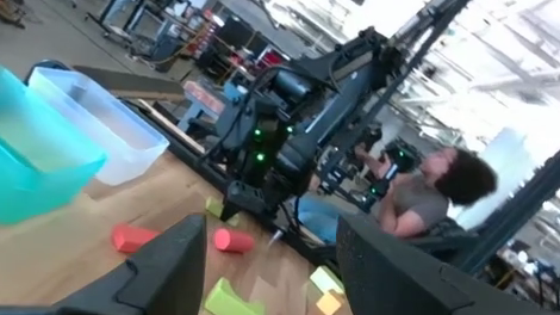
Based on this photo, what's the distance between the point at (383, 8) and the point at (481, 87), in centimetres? 137.4
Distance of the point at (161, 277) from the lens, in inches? 2.6
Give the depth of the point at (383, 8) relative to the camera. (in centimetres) 433.7
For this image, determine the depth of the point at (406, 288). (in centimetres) 7.4
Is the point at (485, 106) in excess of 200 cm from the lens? Yes.
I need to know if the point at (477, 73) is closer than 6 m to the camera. Yes.
